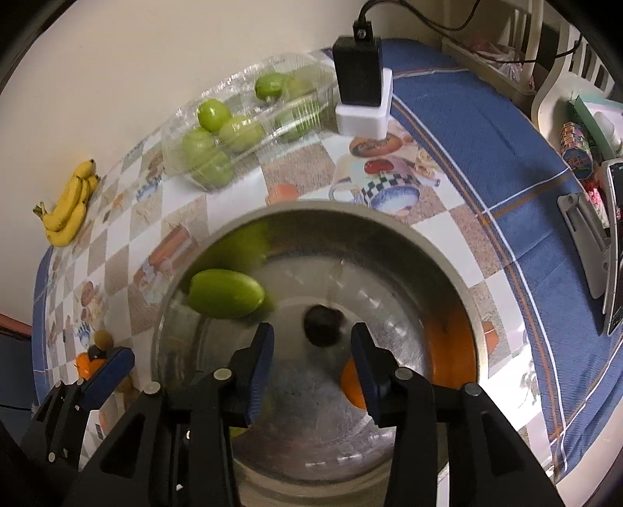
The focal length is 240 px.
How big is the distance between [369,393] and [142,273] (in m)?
0.257

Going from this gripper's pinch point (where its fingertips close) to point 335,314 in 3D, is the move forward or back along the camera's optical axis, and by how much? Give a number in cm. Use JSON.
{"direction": "forward", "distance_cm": 3.2}

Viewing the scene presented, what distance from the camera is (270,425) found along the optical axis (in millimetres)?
147

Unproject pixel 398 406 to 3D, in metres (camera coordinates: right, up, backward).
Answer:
(0.028, -0.044, -0.063)

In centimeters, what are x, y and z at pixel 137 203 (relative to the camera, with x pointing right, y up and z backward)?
(-24.2, 9.1, -26.1)

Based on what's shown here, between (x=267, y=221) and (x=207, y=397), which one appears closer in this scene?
(x=207, y=397)

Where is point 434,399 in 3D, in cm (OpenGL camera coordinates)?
(4.2, -4.4, -6.4)

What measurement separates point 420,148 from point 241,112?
0.223 m

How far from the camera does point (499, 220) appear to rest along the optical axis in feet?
0.494

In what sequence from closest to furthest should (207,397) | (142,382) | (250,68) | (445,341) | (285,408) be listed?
(207,397), (445,341), (285,408), (142,382), (250,68)

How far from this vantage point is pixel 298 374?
6.12 inches

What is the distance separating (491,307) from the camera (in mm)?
134

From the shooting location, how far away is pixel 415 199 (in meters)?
0.173

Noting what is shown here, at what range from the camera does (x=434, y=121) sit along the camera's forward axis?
19.5 cm

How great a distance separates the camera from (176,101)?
303 mm

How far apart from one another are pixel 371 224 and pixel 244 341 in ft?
0.407

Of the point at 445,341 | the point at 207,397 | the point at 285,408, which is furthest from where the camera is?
the point at 285,408

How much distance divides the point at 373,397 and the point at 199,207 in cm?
23.4

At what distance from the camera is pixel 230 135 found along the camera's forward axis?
0.195 m

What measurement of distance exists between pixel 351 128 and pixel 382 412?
22.5 cm

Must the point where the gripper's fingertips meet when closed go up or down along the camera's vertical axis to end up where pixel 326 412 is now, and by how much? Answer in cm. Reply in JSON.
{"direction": "down", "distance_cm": 6.2}

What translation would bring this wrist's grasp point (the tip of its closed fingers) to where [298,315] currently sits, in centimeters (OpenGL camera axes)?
(-1.0, 0.3, -3.8)

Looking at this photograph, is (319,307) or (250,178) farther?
(250,178)

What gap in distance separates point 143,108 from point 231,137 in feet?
0.981

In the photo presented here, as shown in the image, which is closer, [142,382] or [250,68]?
[142,382]

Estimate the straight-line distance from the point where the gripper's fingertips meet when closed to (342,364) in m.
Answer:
0.041

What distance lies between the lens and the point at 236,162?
19.8 cm
